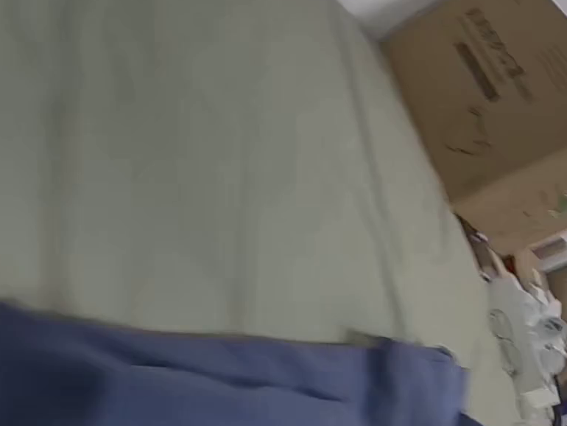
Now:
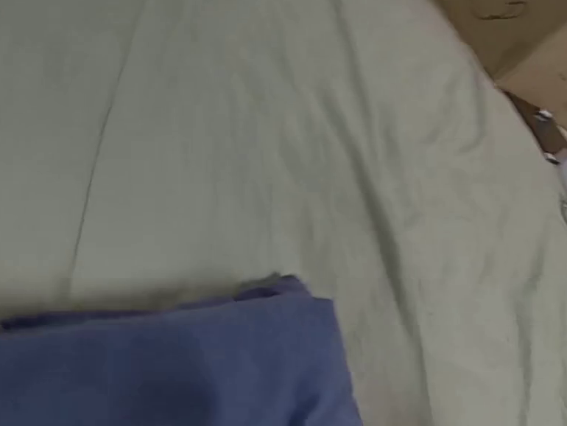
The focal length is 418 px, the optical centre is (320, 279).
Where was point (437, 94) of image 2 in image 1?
[419, 212]
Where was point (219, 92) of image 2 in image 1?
[306, 182]
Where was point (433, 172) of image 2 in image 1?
[417, 275]
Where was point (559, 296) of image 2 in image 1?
[486, 386]
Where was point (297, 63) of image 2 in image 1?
[346, 169]
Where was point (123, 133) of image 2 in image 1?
[256, 198]
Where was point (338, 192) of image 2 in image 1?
[371, 280]
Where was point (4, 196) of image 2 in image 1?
[183, 221]
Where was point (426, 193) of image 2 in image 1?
[415, 291]
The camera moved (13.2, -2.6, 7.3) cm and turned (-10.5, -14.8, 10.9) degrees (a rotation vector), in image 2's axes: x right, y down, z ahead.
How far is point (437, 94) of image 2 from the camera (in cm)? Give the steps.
Same point in image 1: (419, 212)
Lens distortion: too large to triangulate
Depth by eye ≈ 49.1 cm
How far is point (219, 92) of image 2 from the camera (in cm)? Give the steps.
Same point in image 1: (306, 182)
Lens distortion: too large to triangulate
Depth by eye ≈ 27.8 cm
